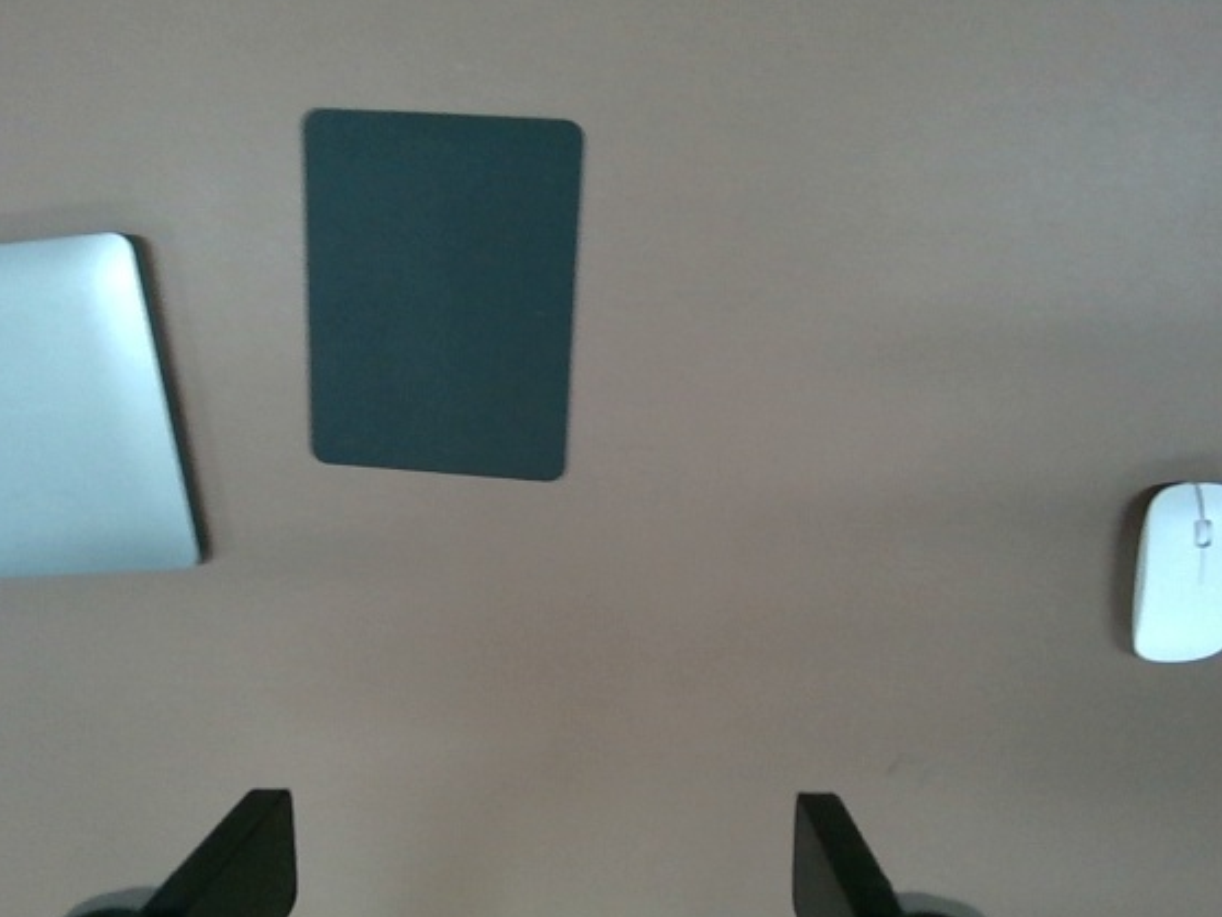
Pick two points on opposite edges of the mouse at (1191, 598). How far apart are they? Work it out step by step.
Actual size ≈ 11.1 cm
Endpoints: (1185, 662), (1202, 483)
Size in pixels = √((1202 − 1185)² + (662 − 483)²) = 180 px
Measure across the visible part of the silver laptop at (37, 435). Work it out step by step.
Actual size ≈ 21.5 cm
Endpoints: (28, 242), (44, 573)
Size in pixels = √((44 − 28)² + (573 − 242)²) = 331 px
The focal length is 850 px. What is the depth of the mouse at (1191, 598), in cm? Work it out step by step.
Distance from the camera = focal length × actual size / size in pixels = 850 × 11.1 / 180 = 52.4 cm
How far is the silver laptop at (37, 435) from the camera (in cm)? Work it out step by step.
Distance from the camera = focal length × actual size / size in pixels = 850 × 21.5 / 331 = 55.2 cm
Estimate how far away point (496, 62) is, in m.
0.47
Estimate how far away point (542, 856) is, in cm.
60.7
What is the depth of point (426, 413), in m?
0.53
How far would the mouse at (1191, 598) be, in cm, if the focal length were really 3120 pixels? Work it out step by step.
Distance from the camera = focal length × actual size / size in pixels = 3120 × 11.1 / 180 = 192.4 cm
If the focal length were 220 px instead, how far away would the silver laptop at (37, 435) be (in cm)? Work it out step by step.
Distance from the camera = focal length × actual size / size in pixels = 220 × 21.5 / 331 = 14.3 cm
